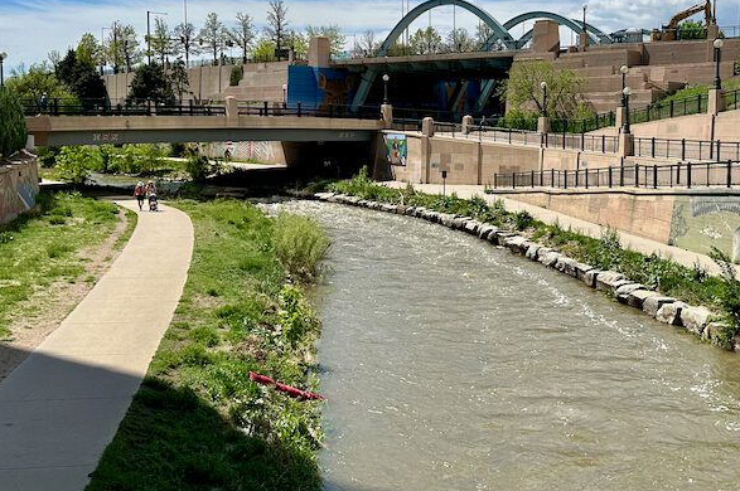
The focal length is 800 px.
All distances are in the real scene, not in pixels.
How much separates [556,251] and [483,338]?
391 inches

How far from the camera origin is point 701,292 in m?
19.3

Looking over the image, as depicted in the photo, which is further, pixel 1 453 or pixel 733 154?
pixel 733 154

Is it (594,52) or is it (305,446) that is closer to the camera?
(305,446)

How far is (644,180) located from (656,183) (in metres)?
2.11

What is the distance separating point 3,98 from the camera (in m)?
33.0

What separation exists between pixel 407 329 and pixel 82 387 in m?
8.68

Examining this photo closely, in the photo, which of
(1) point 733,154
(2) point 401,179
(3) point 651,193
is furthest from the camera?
(2) point 401,179

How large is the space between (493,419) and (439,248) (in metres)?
17.6

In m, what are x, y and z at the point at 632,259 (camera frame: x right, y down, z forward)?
(7.85, 0.46, 23.20)

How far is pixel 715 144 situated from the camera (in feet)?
104

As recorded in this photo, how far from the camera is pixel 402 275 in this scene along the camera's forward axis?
2562 cm

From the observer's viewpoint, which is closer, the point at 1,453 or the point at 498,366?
the point at 1,453

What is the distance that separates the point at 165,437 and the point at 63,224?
19959 millimetres

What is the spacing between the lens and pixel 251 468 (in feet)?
33.4

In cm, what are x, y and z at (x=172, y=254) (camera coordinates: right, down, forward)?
(-553, 22, 2372)

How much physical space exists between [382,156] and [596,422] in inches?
1750

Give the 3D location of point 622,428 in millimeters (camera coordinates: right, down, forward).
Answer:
(4117, 2996, 12845)

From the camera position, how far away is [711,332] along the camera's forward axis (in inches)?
669

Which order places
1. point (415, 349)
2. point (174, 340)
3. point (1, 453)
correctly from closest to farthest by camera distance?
1. point (1, 453)
2. point (174, 340)
3. point (415, 349)

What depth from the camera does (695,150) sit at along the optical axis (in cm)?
3346

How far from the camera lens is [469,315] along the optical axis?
20185 mm

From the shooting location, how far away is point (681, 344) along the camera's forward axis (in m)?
17.1
